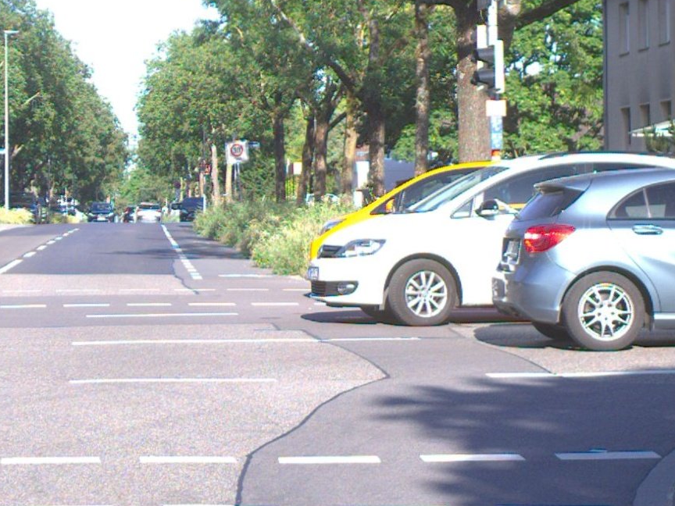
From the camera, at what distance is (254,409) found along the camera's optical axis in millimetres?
16124

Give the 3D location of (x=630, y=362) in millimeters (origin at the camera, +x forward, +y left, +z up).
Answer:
(20143, -2184, -811)

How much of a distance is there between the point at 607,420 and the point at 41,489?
4385mm

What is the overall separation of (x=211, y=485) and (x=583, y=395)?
210 inches

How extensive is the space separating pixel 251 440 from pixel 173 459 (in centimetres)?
111

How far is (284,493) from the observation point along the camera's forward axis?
1215cm

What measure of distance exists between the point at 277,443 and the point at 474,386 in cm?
405

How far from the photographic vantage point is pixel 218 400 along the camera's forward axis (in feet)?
55.1

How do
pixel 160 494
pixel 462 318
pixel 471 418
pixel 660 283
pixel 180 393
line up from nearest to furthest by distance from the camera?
pixel 160 494
pixel 471 418
pixel 180 393
pixel 660 283
pixel 462 318

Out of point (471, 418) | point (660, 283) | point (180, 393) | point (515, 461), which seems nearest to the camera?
point (515, 461)

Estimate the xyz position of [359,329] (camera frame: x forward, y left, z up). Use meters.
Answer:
(24.19, -0.20, -0.68)

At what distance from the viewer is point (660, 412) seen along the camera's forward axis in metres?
16.1

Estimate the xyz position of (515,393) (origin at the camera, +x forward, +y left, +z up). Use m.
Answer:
(17.42, -1.15, -0.91)

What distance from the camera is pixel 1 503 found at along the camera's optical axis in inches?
461

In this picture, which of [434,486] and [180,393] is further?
[180,393]

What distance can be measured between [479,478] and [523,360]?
746 centimetres

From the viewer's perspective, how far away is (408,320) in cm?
2531

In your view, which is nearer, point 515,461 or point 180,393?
point 515,461

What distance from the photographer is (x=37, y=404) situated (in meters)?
16.7

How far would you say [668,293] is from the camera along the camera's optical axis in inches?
829

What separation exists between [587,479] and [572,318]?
8286 millimetres

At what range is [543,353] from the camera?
21182mm
